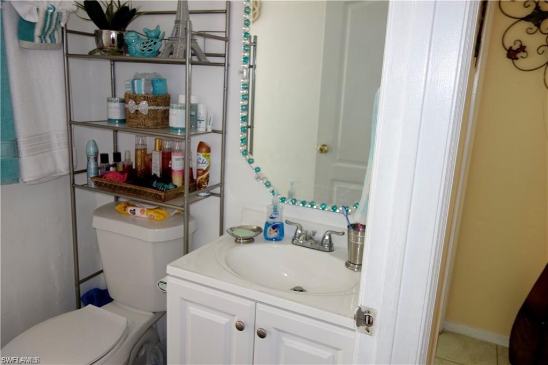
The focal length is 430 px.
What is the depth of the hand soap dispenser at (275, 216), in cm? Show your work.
Edges: (274, 196), (273, 241)
Actual span ≈ 16.4 cm
Apparent span = √((274 − 273)² + (241 − 196)²) = 45 px
Depth = focal length × actual span ÷ apparent span = 430 × 16.4 ÷ 45 = 156.7 cm
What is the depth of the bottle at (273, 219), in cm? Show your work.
Edges: (274, 196), (274, 242)
Actual span ≈ 16.4 cm
Apparent span = 242 − 196 = 46 px
Depth = focal length × actual span ÷ apparent span = 430 × 16.4 ÷ 46 = 153.3 cm
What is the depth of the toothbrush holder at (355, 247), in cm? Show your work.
Edges: (356, 223), (353, 270)
Actual span ≈ 15.0 cm
Apparent span = √((356 − 353)² + (270 − 223)²) = 47 px
Depth = focal length × actual span ÷ apparent span = 430 × 15.0 ÷ 47 = 137.2 cm
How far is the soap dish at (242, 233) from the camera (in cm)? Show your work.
Edges: (226, 231), (262, 231)
Actual span ≈ 12.7 cm
Apparent span = 262 − 226 = 36 px
Depth = focal length × actual span ÷ apparent span = 430 × 12.7 ÷ 36 = 151.7 cm
